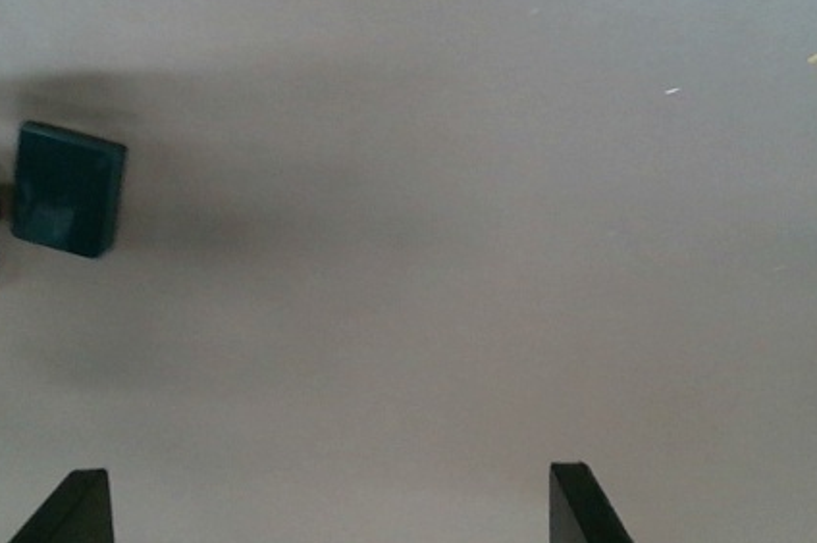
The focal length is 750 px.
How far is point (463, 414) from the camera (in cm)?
53.4
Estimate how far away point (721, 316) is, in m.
0.49
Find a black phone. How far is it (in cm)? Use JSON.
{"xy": [70, 172], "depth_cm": 50.1}
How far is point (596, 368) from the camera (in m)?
0.51
